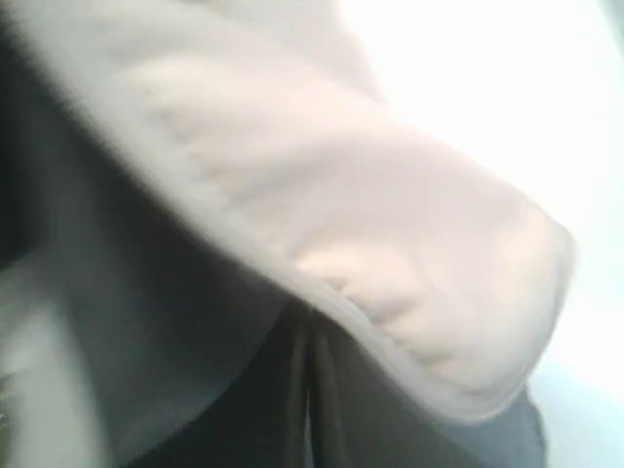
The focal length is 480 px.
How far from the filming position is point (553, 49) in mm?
334

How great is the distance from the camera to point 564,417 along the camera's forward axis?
1.057 feet

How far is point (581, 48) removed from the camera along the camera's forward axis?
1.134 feet

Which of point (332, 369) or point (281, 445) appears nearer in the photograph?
point (281, 445)

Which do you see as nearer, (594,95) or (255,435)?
(255,435)

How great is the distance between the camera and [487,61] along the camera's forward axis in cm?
30.8

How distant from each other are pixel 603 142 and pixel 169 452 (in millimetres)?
379

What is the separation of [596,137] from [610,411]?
195mm

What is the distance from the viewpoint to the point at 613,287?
0.350 m

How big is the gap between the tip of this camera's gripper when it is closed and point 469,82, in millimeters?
236

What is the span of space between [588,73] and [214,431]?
1.233ft

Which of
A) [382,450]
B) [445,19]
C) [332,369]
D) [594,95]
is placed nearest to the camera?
[382,450]

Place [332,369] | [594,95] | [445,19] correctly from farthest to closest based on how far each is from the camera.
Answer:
[594,95] → [445,19] → [332,369]

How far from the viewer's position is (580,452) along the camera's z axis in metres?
0.328

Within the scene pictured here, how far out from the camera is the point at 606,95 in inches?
13.99

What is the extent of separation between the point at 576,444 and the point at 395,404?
325 mm

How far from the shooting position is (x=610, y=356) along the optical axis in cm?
34.5

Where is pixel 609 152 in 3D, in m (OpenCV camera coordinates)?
(0.218, -0.045, 0.354)

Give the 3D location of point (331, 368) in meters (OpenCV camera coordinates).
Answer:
(0.004, 0.028, 0.087)

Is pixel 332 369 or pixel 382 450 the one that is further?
pixel 332 369

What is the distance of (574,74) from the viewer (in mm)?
342

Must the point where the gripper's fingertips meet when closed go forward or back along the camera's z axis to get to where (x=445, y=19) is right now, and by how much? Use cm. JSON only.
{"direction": "forward", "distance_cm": 17.5}

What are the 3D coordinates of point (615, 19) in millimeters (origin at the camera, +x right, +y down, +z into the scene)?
(228, -146, 362)

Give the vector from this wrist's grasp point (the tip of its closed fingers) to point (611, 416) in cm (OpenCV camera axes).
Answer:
(21.4, 11.2, 22.3)

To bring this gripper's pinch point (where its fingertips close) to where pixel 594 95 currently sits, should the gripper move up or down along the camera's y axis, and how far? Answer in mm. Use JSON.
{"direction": "up", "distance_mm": 118}

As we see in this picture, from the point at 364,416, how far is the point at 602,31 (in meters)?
0.387
